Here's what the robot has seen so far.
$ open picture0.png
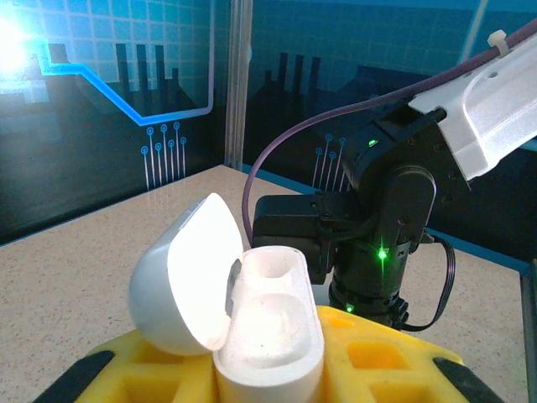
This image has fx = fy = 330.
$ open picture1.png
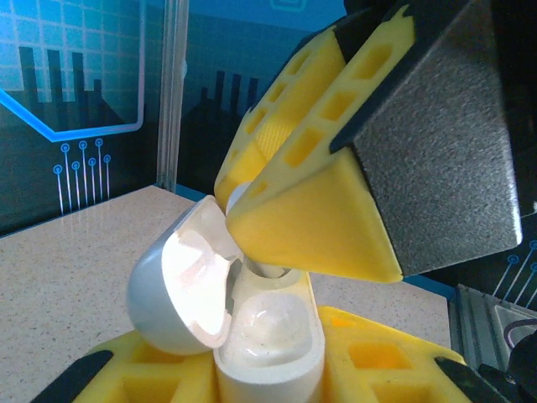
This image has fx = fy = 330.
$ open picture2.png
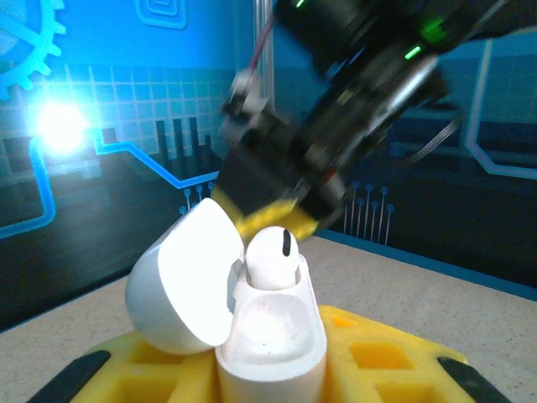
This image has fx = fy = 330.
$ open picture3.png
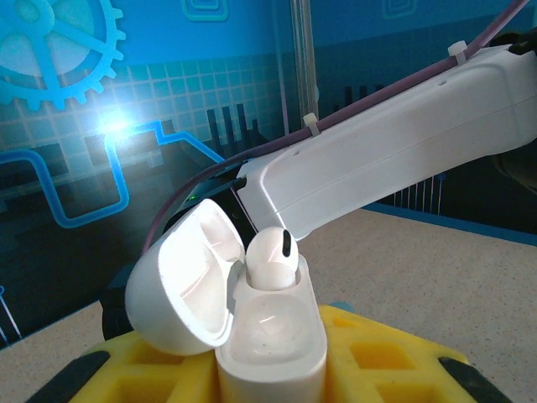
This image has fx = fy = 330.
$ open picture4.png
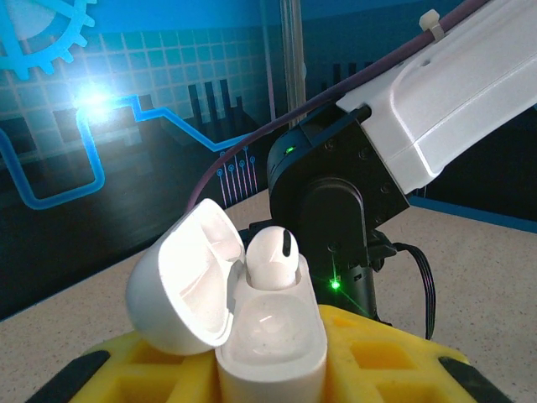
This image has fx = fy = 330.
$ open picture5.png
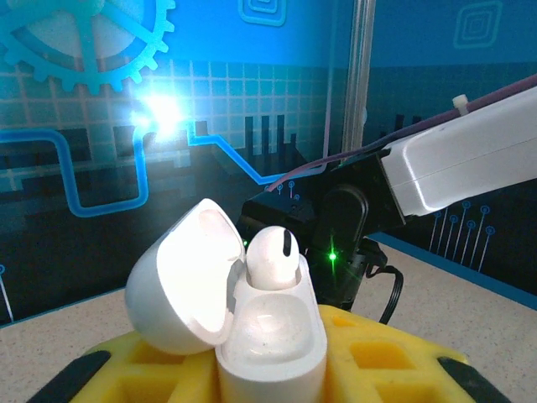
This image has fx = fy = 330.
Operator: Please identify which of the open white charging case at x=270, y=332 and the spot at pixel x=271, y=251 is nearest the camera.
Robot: open white charging case at x=270, y=332
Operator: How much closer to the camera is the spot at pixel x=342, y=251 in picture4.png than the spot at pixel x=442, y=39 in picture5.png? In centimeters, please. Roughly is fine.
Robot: 49
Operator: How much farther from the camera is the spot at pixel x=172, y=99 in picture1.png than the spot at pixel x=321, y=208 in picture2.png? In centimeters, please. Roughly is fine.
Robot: 52
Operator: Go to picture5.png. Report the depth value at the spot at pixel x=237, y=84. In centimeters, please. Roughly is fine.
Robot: 66
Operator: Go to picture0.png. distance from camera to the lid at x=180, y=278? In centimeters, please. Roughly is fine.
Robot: 5
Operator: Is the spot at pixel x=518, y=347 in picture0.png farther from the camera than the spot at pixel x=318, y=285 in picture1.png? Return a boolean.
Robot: false
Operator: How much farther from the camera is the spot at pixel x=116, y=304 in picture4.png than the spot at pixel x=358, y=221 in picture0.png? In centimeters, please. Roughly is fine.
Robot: 29
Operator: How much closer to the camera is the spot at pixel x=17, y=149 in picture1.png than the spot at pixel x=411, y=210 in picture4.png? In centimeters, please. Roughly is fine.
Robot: 16
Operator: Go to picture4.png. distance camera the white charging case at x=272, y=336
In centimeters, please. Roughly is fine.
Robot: 6
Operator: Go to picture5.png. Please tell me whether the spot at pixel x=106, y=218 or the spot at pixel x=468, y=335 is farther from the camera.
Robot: spot at pixel x=106, y=218
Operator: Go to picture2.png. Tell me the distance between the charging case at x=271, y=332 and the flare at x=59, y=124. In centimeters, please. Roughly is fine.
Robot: 61
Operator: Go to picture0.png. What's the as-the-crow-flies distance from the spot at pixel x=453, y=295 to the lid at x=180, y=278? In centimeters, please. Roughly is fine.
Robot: 56
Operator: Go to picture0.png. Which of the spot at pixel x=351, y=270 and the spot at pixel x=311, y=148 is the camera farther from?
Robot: spot at pixel x=311, y=148
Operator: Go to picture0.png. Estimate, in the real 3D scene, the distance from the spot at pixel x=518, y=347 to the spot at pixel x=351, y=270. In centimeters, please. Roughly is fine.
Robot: 34
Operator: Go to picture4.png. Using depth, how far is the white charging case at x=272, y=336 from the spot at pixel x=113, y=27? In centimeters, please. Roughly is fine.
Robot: 66
